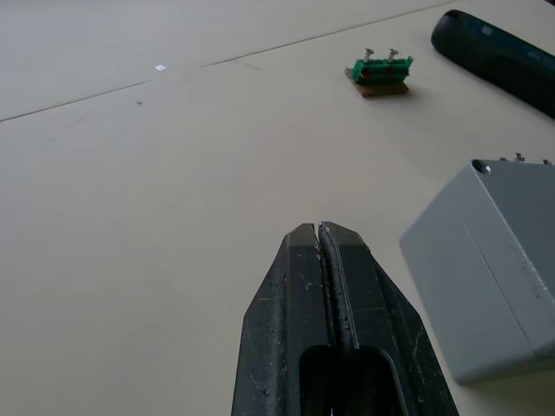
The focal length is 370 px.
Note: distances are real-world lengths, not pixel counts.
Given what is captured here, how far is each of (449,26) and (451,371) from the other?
292 millimetres

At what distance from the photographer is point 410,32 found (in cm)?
34.8

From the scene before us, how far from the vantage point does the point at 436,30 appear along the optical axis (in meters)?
0.325

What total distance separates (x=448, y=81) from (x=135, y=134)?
256mm

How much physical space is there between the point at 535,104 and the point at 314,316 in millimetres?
347

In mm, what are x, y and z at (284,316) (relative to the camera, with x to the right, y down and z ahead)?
(1, 19, 63)

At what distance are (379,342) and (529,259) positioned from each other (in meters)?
0.084

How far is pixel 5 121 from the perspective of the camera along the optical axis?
0.180 m

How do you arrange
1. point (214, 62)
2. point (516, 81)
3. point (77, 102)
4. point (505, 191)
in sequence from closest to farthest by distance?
1. point (505, 191)
2. point (77, 102)
3. point (214, 62)
4. point (516, 81)

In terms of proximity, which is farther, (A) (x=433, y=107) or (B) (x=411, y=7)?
(B) (x=411, y=7)

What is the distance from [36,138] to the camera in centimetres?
17.7

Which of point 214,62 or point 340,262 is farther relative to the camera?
point 214,62

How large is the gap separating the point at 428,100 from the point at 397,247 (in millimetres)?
149

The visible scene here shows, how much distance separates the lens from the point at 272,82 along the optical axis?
24.8 cm

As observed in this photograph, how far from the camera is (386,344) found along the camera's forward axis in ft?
0.190

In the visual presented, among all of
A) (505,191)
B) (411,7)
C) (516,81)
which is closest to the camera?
(505,191)

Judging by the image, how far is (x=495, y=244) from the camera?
12.6cm

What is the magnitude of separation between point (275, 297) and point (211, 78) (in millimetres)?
199

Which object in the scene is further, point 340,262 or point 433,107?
point 433,107

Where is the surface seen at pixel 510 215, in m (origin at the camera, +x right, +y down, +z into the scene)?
(0.079, 0.003, 0.123)

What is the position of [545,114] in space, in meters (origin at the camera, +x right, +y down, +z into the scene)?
(0.233, -0.081, 0.314)

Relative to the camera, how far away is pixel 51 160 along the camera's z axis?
0.172 meters

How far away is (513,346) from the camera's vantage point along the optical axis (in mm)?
118
